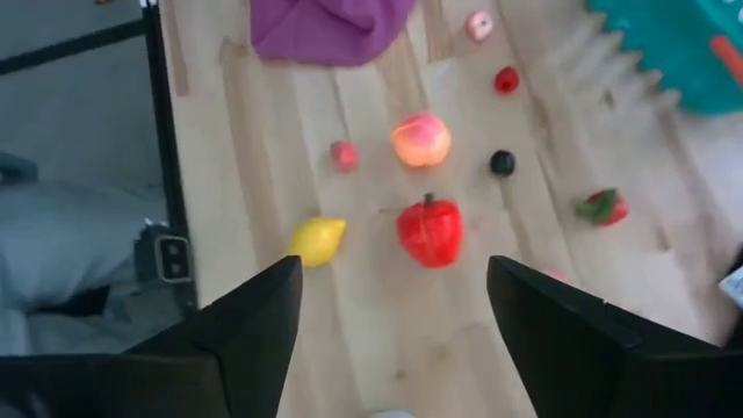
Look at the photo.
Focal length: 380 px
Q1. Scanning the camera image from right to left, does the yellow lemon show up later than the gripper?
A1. yes

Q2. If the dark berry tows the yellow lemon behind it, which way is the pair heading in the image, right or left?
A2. right

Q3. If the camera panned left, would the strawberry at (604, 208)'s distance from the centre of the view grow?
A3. yes

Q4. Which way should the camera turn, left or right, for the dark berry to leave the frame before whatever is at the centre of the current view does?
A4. left

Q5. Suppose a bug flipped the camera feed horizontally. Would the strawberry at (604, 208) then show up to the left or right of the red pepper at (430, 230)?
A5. left

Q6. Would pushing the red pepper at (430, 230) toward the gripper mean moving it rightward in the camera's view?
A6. no

